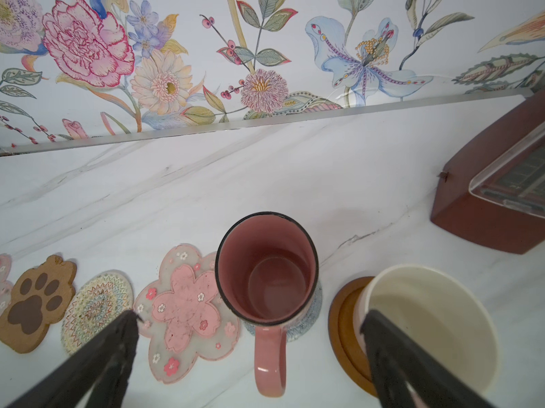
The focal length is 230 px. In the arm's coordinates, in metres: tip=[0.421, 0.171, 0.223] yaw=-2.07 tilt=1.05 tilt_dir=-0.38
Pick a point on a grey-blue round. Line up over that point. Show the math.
Grey-blue round: at (304, 328)
Where the gripper would land: (269, 334)
Offset right in the picture ≈ 0.029 m
Offset up in the picture ≈ 0.010 m
Picture right, in the arm's axes = (cos(yaw), sin(yaw)) = (cos(-2.07), sin(-2.07)) = (-0.479, -0.878)
Picture up, in the arm's axes = (-sin(yaw), cos(yaw)) = (0.878, -0.479)
Move = offset right · picture right + offset up · picture up = 0.029 · (-0.479, -0.878) + 0.010 · (0.878, -0.479) = (-0.005, -0.030) m
New position = tip + move = (0.421, 0.171) + (-0.005, -0.030) = (0.416, 0.141) m
Distance to move = √((-0.005)² + (-0.030)²) = 0.030 m
Lined up before the move (within 0.02 m)? 0.030 ≥ 0.02, so no
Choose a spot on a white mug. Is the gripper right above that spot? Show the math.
White mug: at (432, 325)
Where the gripper would land: (269, 334)
Offset right in the picture ≈ 0.141 m
Offset up in the picture ≈ 0.009 m
Picture right, in the arm's axes = (cos(yaw), sin(yaw)) = (cos(-2.07), sin(-2.07)) = (-0.479, -0.878)
Picture up, in the arm's axes = (-sin(yaw), cos(yaw)) = (0.878, -0.479)
Move = offset right · picture right + offset up · picture up = 0.141 · (-0.479, -0.878) + 0.009 · (0.878, -0.479) = (-0.060, -0.128) m
New position = tip + move = (0.421, 0.171) + (-0.060, -0.128) = (0.361, 0.043) m
Distance to move = √((-0.060)² + (-0.128)²) = 0.141 m
Lined up (within 0.02 m)? 0.141 ≥ 0.02, so no
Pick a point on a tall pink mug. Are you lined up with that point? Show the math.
Tall pink mug: at (267, 269)
Where the gripper would land: (269, 334)
Offset right in the picture ≈ -0.009 m
Offset up in the picture ≈ 0.074 m
Picture right, in the arm's axes = (cos(yaw), sin(yaw)) = (cos(-2.07), sin(-2.07)) = (-0.479, -0.878)
Picture up, in the arm's axes = (-sin(yaw), cos(yaw)) = (0.878, -0.479)
Move = offset right · picture right + offset up · picture up = -0.009 · (-0.479, -0.878) + 0.074 · (0.878, -0.479) = (0.069, -0.028) m
New position = tip + move = (0.421, 0.171) + (0.069, -0.028) = (0.490, 0.143) m
Distance to move = √(0.069² + (-0.028)²) = 0.074 m
Lined up (within 0.02 m)? 0.074 ≥ 0.02, so no
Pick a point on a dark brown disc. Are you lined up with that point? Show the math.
Dark brown disc: at (343, 318)
Where the gripper would land: (269, 334)
Offset right in the picture ≈ 0.073 m
Offset up in the picture ≈ 0.018 m
Picture right, in the arm's axes = (cos(yaw), sin(yaw)) = (cos(-2.07), sin(-2.07)) = (-0.479, -0.878)
Picture up, in the arm's axes = (-sin(yaw), cos(yaw)) = (0.878, -0.479)
Move = offset right · picture right + offset up · picture up = 0.073 · (-0.479, -0.878) + 0.018 · (0.878, -0.479) = (-0.019, -0.073) m
New position = tip + move = (0.421, 0.171) + (-0.019, -0.073) = (0.402, 0.098) m
Distance to move = √((-0.019)² + (-0.073)²) = 0.075 m
Lined up (within 0.02 m)? 0.075 ≥ 0.02, so no
